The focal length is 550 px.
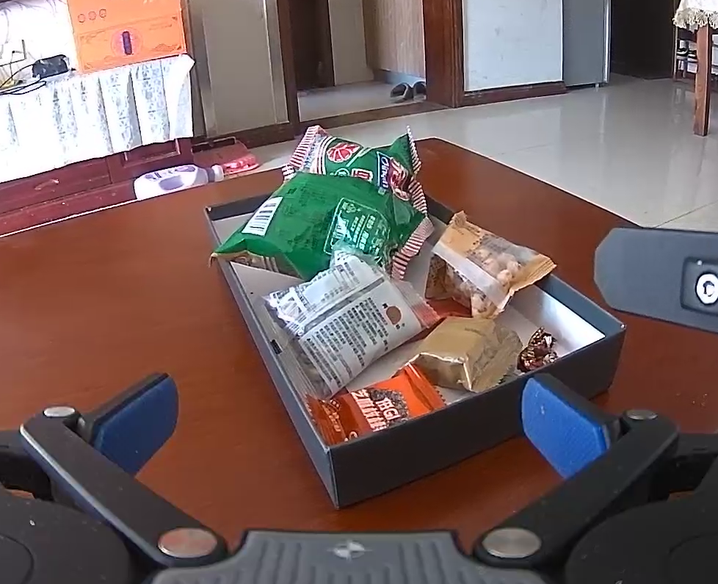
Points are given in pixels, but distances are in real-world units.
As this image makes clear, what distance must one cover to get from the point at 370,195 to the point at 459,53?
2.78 meters

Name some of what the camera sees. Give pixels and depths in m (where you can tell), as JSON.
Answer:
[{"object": "tan nut packet", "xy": [485, 265], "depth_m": 0.334}, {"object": "orange packet", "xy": [382, 408], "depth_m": 0.265}, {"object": "dark shallow box", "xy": [470, 438], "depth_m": 0.252}, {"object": "red-brown table", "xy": [23, 320], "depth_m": 0.392}, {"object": "gold packet", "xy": [467, 353], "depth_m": 0.280}, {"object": "clear-grey packet", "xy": [346, 320]}]

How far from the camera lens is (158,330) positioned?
0.37m

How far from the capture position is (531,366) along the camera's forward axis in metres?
0.30

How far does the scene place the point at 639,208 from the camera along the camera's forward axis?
1.57 metres

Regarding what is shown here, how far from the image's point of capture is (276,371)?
0.948 ft

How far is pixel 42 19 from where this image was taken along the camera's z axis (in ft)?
5.83

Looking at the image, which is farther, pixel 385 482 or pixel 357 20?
pixel 357 20

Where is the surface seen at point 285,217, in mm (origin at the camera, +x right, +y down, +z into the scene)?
(-48, -49, 354)

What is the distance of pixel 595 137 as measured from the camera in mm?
2298

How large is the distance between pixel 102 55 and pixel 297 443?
6.136 feet

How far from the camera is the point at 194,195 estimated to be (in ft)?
2.00

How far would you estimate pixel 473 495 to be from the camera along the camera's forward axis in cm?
24.3

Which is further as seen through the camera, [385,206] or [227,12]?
[227,12]

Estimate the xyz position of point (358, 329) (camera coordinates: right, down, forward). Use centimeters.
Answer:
(0.0, 2.1, 30.6)

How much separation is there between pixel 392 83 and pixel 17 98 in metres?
2.71

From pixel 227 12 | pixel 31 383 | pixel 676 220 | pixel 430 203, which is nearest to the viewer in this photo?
pixel 31 383

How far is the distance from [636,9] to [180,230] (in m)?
4.64
